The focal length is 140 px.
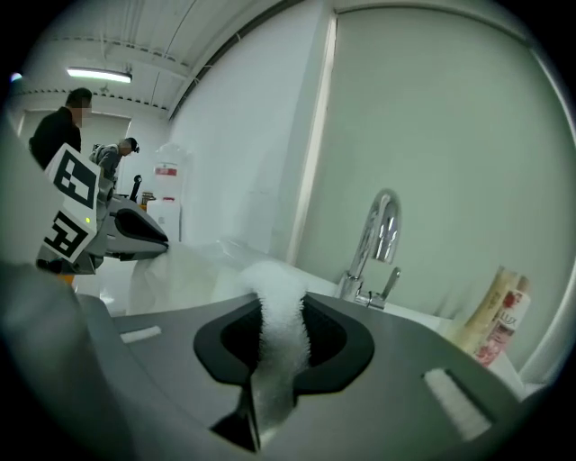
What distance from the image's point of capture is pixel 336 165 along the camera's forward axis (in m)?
0.473

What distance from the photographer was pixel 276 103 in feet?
1.386

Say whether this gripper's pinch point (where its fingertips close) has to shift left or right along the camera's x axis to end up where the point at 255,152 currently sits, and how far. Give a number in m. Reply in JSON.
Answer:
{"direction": "left", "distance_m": 0.127}

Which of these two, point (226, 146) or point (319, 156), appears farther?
point (226, 146)

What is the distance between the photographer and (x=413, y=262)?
337mm

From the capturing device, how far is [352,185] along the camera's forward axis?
0.445 meters

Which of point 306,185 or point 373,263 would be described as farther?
point 306,185

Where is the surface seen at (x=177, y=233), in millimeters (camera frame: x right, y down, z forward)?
(-973, 71, 992)

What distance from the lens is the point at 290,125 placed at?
389 millimetres

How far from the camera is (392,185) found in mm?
371

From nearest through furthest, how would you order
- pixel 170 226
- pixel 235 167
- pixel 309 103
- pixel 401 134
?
pixel 401 134, pixel 309 103, pixel 235 167, pixel 170 226

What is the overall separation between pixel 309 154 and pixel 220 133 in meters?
0.571

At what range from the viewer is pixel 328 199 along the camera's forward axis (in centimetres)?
49.8

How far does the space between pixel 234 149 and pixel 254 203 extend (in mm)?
312

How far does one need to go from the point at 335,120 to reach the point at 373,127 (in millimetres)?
160

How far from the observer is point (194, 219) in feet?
2.799

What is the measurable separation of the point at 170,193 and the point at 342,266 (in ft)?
4.419

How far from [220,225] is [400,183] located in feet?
2.518

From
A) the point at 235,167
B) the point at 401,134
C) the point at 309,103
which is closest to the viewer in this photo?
the point at 401,134

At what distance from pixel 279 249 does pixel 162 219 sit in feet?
3.545

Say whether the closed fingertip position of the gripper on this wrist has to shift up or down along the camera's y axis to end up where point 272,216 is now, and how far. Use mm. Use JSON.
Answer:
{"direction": "up", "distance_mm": 83}

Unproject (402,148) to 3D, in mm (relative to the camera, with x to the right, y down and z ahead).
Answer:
(380, -259, 338)

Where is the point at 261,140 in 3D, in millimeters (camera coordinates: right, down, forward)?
(-107, -331, 471)

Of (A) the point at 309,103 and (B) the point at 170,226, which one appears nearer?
(A) the point at 309,103

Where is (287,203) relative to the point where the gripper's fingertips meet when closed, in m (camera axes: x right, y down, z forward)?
(0.002, -0.129, 0.347)

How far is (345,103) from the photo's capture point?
1.398 ft

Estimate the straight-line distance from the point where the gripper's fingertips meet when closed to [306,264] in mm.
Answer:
466
